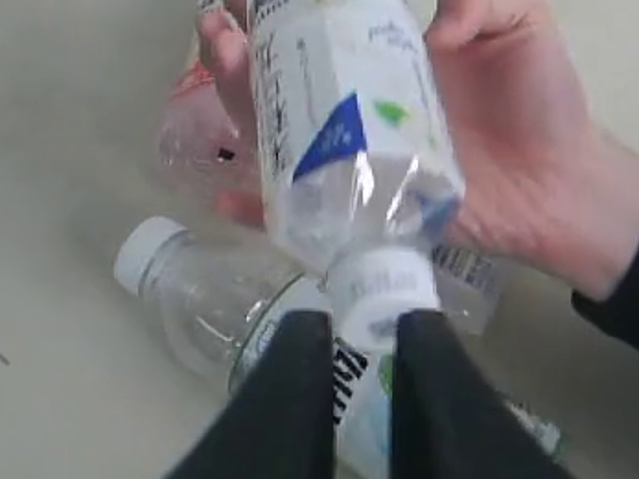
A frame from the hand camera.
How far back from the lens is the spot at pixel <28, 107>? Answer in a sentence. The image puts the spot at pixel <28, 107> at a depth of 0.559 metres.
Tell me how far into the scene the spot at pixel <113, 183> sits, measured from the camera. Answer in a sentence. From where the picture was taken, the spot at pixel <113, 183> is about 0.532 metres away.
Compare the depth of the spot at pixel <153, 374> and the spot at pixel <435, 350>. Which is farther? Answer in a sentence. Looking at the spot at pixel <153, 374> and the spot at pixel <435, 350>, the one further back is the spot at pixel <153, 374>.
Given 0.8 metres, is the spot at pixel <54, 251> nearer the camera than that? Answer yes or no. yes
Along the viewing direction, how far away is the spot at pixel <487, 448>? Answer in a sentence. The spot at pixel <487, 448> is at a depth of 0.086 metres.
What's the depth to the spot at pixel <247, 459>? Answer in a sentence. The estimated depth of the spot at pixel <247, 459> from the camera is 0.084 metres.
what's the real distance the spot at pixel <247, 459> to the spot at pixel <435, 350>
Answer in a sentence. Between the spot at pixel <247, 459> and the spot at pixel <435, 350>, the distance is 0.030 metres.
